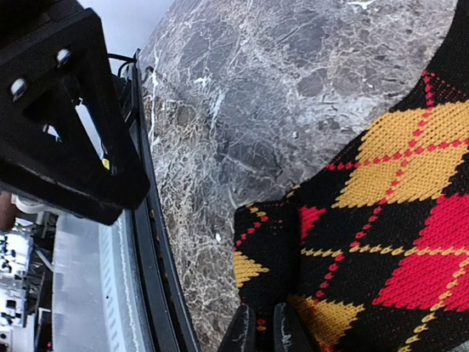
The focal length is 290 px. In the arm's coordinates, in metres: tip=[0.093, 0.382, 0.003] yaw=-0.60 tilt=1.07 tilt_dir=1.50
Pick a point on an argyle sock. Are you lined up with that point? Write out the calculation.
Argyle sock: pixel (406, 249)
Where the gripper would land, going straight down: (265, 317)
Error right in the image ≈ 0.050 m
Error up in the image ≈ 0.019 m
Image right, in the arm's axes = (cos(yaw), sin(yaw)) = (cos(-0.60), sin(-0.60)) = (0.825, -0.565)
Image up, in the arm's axes = (-sin(yaw), cos(yaw)) = (0.565, 0.825)
Move = error right * image right + error up * image up = 0.050 * (0.825, -0.565) + 0.019 * (0.565, 0.825) = (0.052, -0.013) m
New position = tip + move = (0.093, 0.382) + (0.052, -0.013) = (0.145, 0.369) m
Length of the move = sqrt(0.052^2 + (-0.013)^2) = 0.054 m
Lined up (within 0.02 m)? 0.054 >= 0.02, so no
